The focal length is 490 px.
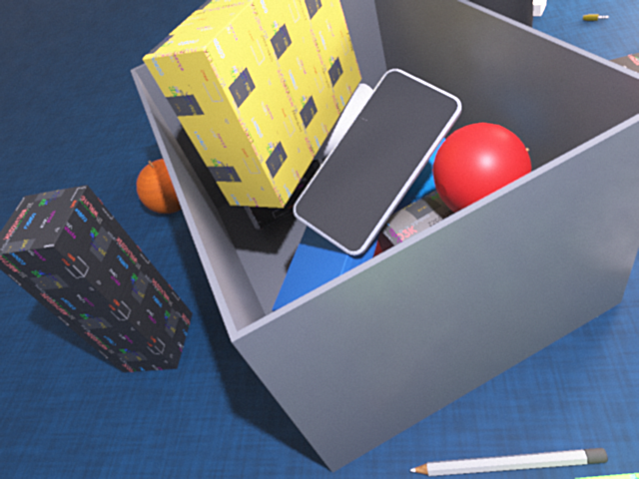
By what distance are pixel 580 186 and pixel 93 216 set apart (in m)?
0.38

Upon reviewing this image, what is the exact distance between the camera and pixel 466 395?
427 mm

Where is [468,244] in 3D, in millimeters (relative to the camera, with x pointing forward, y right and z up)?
(292, 89, -3)

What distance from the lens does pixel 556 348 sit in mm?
433

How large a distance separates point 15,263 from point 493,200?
37.1 cm

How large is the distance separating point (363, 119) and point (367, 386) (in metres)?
0.21

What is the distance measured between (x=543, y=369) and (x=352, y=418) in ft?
0.59

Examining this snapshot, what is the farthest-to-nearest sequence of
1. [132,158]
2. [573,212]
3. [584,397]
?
[132,158], [584,397], [573,212]

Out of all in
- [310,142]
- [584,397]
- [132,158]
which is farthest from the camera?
[132,158]

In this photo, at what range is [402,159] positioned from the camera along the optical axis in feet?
1.24

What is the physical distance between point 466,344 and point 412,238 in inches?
5.55

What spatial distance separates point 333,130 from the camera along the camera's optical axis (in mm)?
543

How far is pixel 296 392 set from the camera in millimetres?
313

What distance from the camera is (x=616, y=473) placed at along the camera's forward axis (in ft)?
1.18

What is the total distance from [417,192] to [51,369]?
46.8 cm

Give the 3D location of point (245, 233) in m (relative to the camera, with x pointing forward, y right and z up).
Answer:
(0.638, -0.097, 0.008)

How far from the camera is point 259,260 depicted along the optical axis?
598 millimetres

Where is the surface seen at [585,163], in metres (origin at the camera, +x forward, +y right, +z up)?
(0.289, 0.157, 0.045)

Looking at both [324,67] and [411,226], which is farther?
[324,67]

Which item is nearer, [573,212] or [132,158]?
[573,212]

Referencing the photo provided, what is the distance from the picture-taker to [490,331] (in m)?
0.37

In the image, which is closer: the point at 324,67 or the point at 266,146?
the point at 266,146

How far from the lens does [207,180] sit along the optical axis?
0.65 metres
